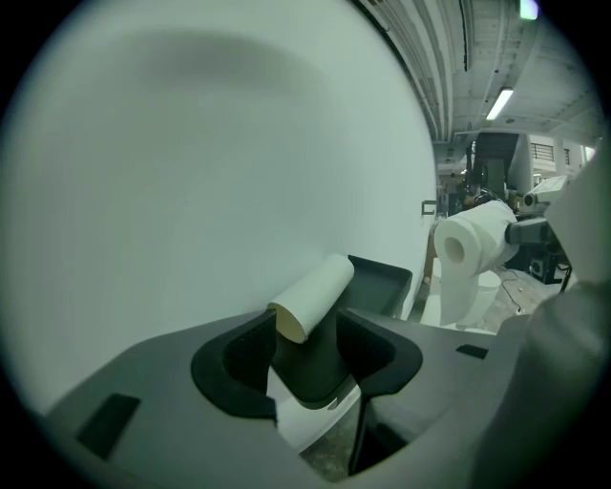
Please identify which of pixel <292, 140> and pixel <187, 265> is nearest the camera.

pixel <187, 265>

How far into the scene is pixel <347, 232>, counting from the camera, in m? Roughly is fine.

0.23

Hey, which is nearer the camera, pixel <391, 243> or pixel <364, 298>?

pixel <364, 298>

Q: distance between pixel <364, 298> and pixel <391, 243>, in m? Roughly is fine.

0.32

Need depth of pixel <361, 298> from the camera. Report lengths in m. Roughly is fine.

0.15

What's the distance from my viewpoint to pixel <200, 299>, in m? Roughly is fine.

0.11

